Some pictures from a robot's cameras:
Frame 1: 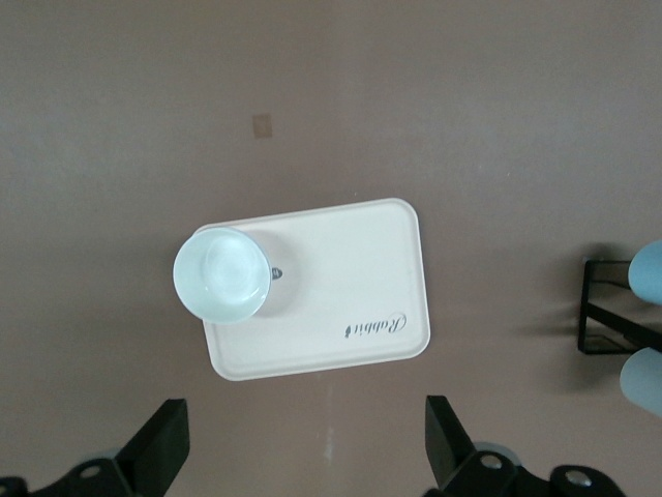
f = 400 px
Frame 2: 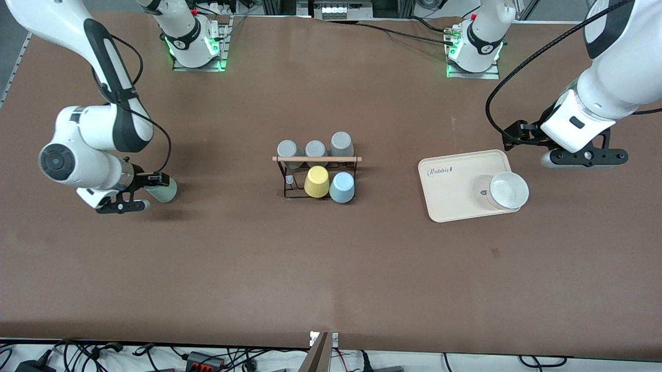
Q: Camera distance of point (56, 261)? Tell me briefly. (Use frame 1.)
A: I'd estimate 54.5cm.
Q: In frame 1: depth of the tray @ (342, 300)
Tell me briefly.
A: About 54.7cm from the camera.
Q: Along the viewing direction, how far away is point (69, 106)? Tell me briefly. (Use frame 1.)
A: It's 51.3cm away.
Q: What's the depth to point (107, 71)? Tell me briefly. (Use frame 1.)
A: About 50.6cm from the camera.
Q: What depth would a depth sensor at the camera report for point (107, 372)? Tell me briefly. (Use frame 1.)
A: It's about 56.9cm away.
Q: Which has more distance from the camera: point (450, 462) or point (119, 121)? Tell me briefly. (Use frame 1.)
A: Point (119, 121) is further.
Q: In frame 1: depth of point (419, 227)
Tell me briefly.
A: Close to 53.2cm.
